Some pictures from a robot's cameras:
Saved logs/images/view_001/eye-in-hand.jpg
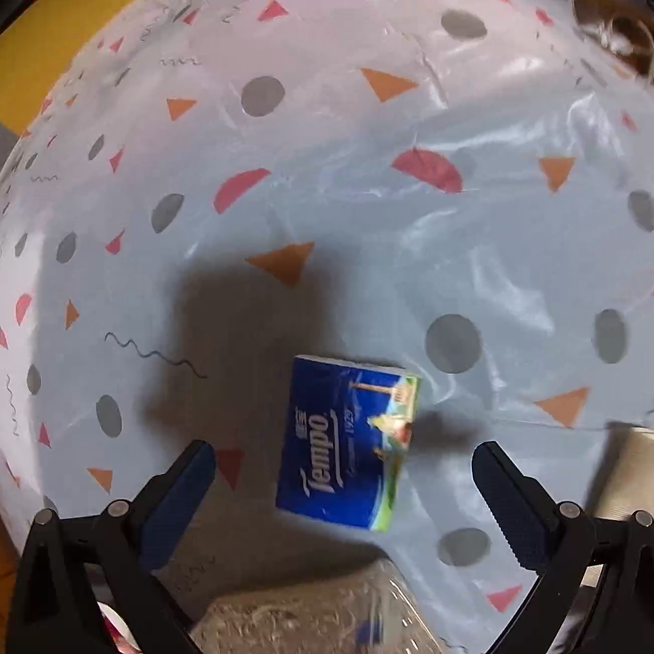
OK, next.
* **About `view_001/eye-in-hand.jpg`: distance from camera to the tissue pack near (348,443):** 12.2 cm
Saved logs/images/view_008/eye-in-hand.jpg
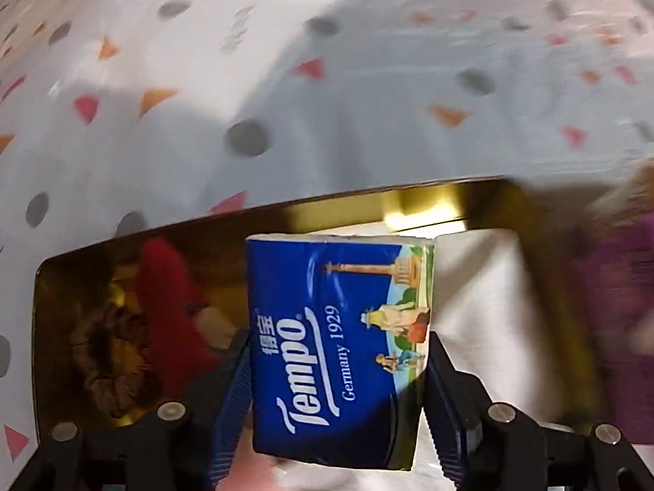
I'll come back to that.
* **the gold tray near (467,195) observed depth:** 19.5 cm
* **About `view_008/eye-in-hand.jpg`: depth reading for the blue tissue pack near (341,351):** 9.1 cm
